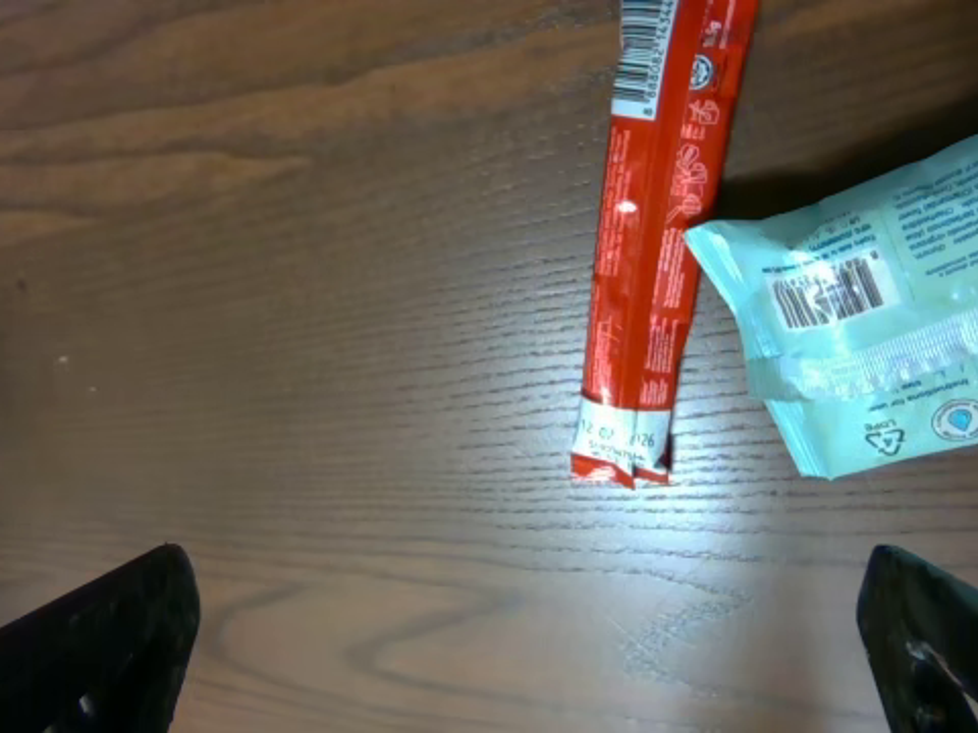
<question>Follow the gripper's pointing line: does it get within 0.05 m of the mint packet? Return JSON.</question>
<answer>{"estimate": false}</answer>
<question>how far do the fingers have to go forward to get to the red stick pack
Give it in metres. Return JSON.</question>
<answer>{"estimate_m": 0.102}</answer>
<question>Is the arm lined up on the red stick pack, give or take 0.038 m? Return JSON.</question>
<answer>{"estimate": false}</answer>
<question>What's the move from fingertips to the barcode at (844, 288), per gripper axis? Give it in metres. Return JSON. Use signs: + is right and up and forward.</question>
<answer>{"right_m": 0.077, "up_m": 0.023, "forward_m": 0.079}</answer>
